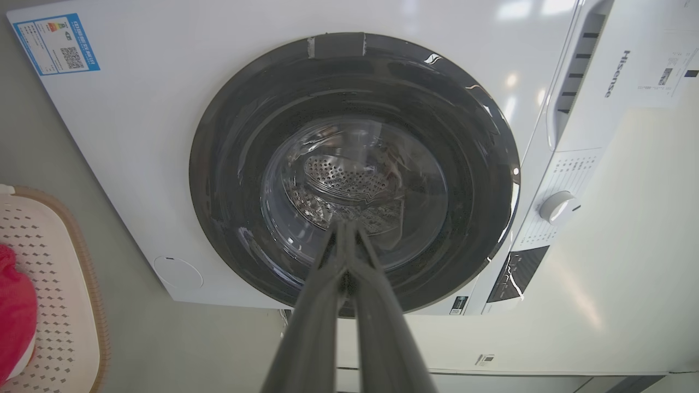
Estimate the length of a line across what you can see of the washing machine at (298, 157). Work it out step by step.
Real size ≈ 78.2 cm
Endpoints: (84, 157), (599, 157)
Apparent size = 599 - 84 = 515 px
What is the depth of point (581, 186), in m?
0.39
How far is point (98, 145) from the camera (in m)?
0.40
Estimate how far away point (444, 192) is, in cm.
38.8
